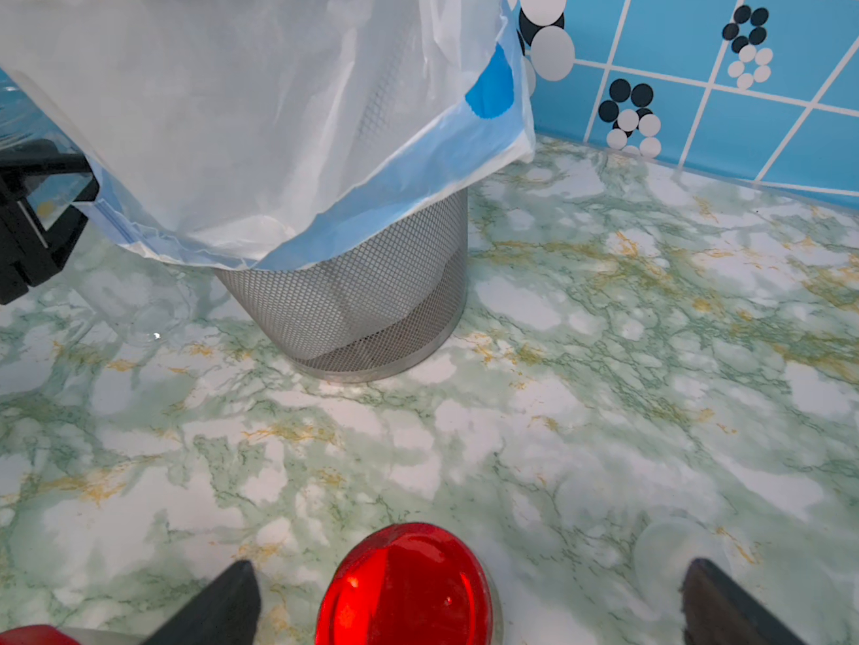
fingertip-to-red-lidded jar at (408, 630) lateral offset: Left 0.7 inches.
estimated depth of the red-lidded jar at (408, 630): 6.0 inches.
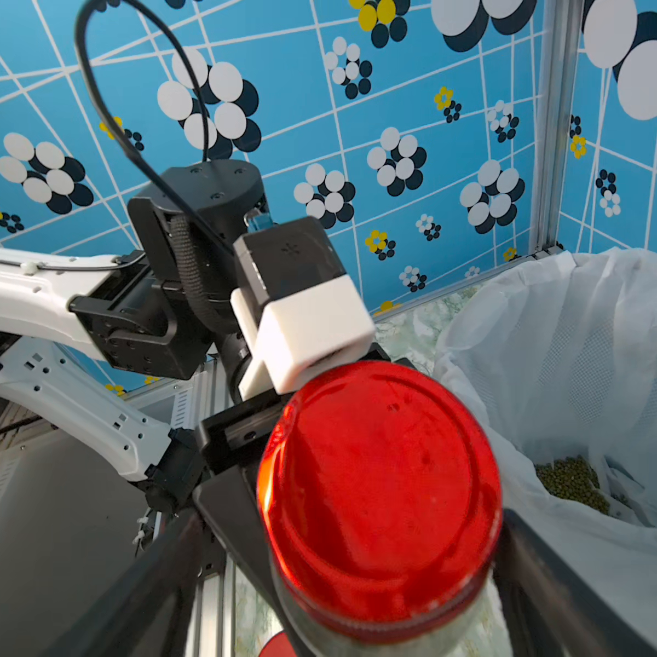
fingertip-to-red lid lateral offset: Right 0.4 inches.
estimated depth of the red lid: 3.1 inches.
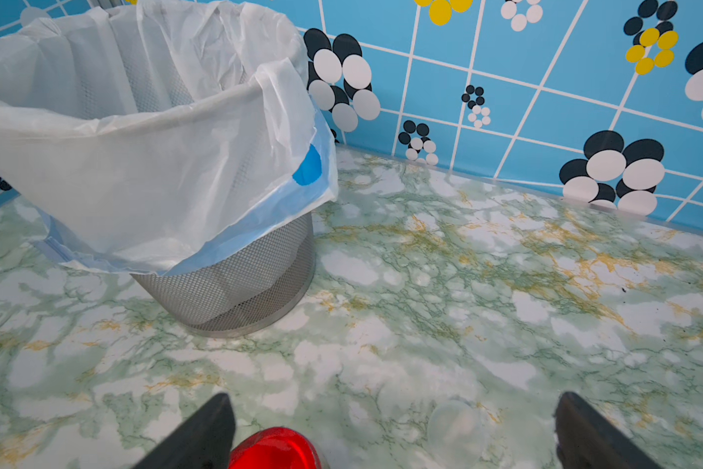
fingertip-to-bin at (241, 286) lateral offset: Left 5.9 inches.
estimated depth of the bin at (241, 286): 13.3 inches.
